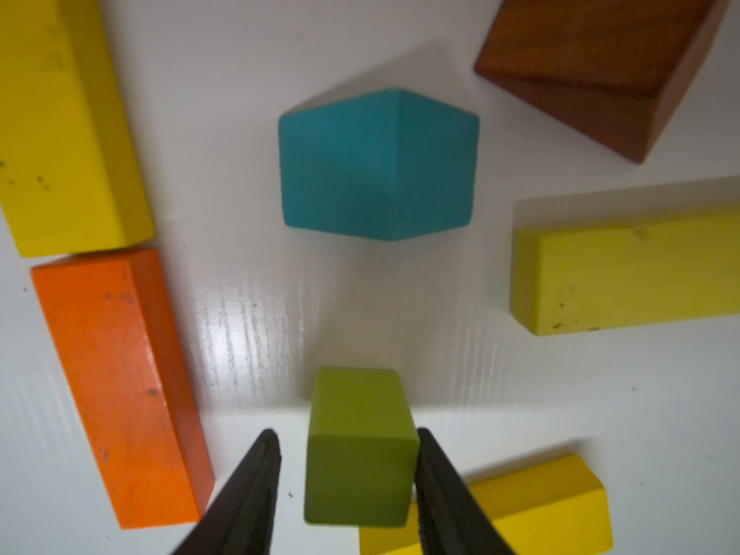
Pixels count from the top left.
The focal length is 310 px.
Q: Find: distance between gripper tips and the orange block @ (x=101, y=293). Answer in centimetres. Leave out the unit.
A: 8.3
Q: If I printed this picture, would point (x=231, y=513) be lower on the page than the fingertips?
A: yes
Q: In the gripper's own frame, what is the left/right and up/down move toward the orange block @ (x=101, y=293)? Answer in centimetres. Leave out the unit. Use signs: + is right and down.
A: [-7.0, -4.2]
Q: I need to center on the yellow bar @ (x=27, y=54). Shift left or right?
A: left
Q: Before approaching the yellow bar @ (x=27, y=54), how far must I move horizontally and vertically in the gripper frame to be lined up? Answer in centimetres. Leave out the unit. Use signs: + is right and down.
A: [-7.8, -9.8]
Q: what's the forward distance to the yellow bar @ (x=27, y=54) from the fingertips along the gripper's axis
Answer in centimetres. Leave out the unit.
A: 2.8
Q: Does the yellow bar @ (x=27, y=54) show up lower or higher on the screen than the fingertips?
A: higher
